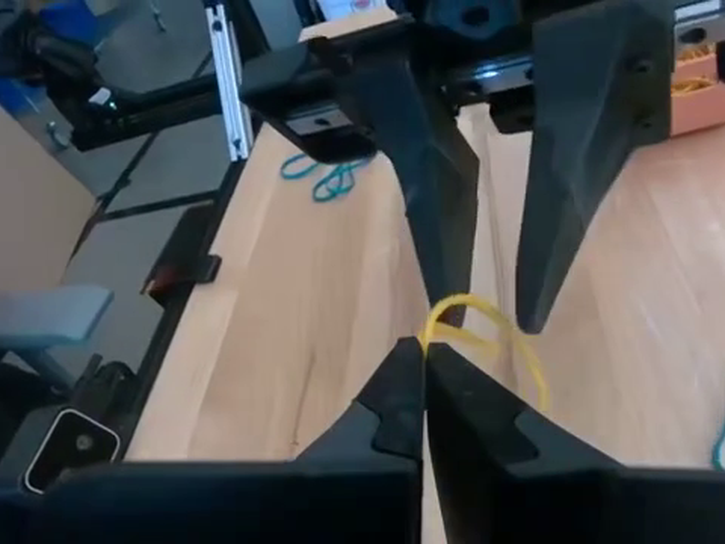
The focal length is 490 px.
From where this photo was taken, how far away is the point at 613,231?
A. 14 cm B. 28 cm C. 40 cm D. 20 cm
B

From where this photo was taken, how far away is the point at 212,224?
A. 71 cm B. 118 cm C. 26 cm D. 43 cm
D

From where this photo was taken, how far away is the point at 394,218?
A. 36 cm B. 7 cm C. 12 cm D. 21 cm
A

From where this photo was taken, how far away is the point at 657,120?
A. 13 cm B. 7 cm
A

From where this photo was taken, how far away is the point at 236,384?
A. 65 cm B. 30 cm
B

From where this photo was taken, how far away is the point at 129,222?
A. 219 cm B. 128 cm
A

So how far away from us is the point at 530,227 in this picture?
A. 6 cm B. 12 cm C. 3 cm
B

Now find how far the point at 236,384 is from the point at 613,231.
A. 15 cm B. 9 cm C. 41 cm D. 25 cm
D

